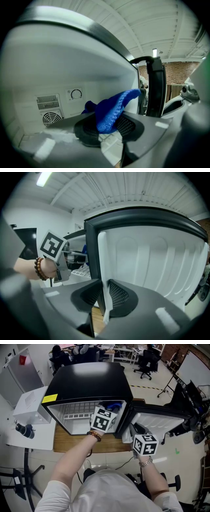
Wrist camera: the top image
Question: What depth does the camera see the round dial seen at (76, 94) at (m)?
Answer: 0.189 metres

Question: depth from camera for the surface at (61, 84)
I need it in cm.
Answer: 14.7 centimetres

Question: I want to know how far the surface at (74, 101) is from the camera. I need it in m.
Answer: 0.180 metres

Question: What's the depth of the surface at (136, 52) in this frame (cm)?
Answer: 216.4 centimetres

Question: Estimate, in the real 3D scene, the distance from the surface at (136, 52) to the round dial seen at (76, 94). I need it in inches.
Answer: 127.0 inches

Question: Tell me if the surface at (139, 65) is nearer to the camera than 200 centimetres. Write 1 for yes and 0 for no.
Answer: 0

